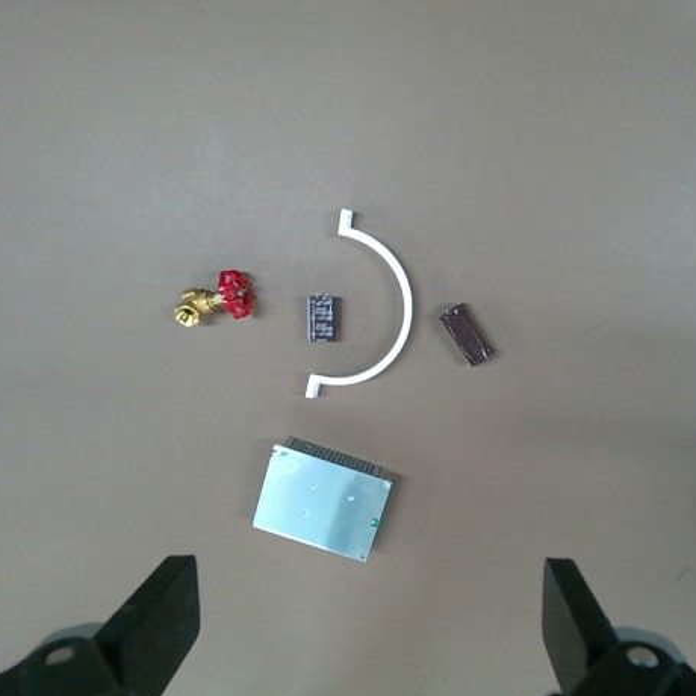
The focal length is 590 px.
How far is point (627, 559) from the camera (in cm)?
66.0
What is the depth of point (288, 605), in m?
0.692
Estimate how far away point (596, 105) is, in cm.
57.5
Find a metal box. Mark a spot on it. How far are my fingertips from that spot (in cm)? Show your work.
Where the fingertips would meet: pixel (370, 591), depth ≈ 16.4 cm
Metal box: pixel (323, 495), depth ≈ 62.5 cm
Forward = object depth - fingertip depth = 62.5 - 16.4 = 46.1 cm
Right of the fingertips ≈ -7.9 cm
Down from the fingertips ≈ 7.2 cm
Straight-line distance = √(forward² + right² + down²) = √(46.1² + (-7.9)² + 7.2²) = 47.3 cm
